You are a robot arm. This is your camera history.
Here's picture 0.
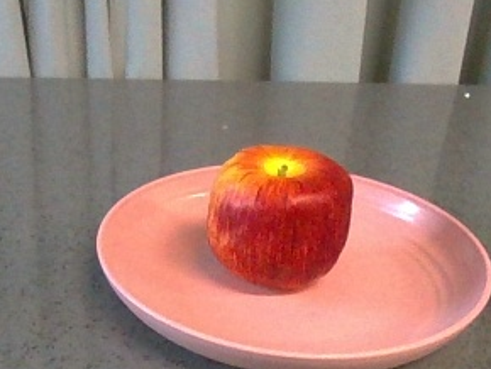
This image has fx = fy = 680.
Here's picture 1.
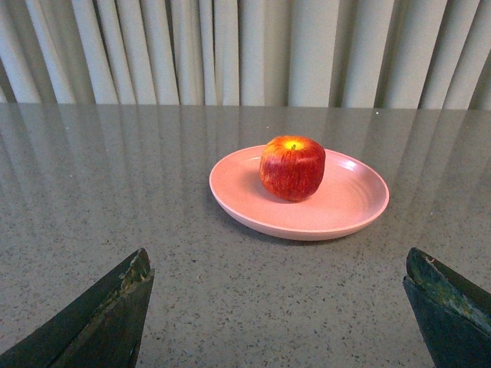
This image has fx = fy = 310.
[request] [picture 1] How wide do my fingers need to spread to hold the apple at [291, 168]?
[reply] The width across the apple at [291, 168] works out to 6.8 centimeters.
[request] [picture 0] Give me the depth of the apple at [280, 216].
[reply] The apple at [280, 216] sits 30.7 centimeters from the camera.
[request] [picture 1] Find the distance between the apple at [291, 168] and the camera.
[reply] The distance from the camera to the apple at [291, 168] is 30.7 centimeters.
